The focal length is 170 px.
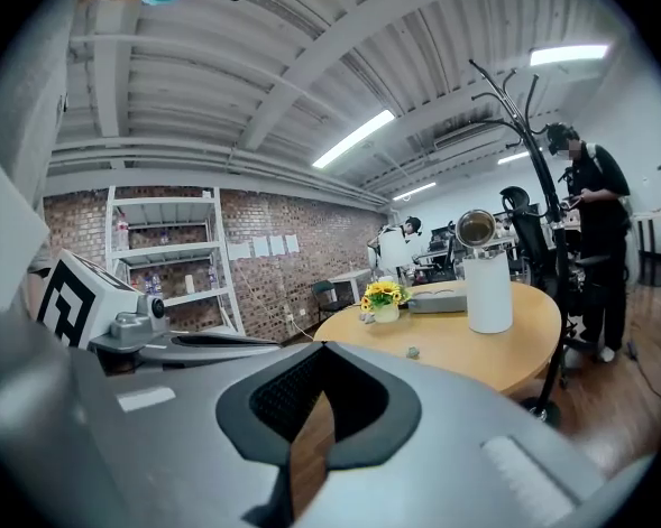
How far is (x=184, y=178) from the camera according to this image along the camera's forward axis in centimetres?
165.7

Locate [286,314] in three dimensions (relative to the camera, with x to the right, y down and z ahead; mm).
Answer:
(-664, 771, 2498)

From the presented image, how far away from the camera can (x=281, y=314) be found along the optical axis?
2.42 metres

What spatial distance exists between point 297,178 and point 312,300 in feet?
6.94

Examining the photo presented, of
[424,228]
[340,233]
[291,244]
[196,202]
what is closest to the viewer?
[196,202]

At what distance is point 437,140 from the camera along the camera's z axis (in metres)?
2.39

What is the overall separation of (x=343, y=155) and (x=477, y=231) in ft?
9.75

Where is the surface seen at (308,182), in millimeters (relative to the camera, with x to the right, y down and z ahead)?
(-406, -1487, 2895)

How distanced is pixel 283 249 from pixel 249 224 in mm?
643

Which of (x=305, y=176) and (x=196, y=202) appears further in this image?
(x=305, y=176)

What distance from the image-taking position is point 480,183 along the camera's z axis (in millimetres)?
3439

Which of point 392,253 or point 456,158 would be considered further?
point 456,158

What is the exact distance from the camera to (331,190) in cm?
345.8

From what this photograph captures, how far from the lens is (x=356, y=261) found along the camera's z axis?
4.02m

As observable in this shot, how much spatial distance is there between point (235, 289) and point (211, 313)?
41.5cm

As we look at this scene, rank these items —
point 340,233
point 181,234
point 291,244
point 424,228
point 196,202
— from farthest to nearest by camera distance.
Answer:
point 424,228 → point 340,233 → point 291,244 → point 181,234 → point 196,202

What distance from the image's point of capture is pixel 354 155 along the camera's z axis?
2.65m

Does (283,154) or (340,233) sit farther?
(340,233)

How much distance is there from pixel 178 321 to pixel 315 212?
286.3 cm

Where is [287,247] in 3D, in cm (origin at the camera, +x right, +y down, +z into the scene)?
(-69.6, -27.4, 272.2)

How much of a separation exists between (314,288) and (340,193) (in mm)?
2395

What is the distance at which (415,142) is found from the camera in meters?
2.75

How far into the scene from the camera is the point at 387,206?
5030 millimetres
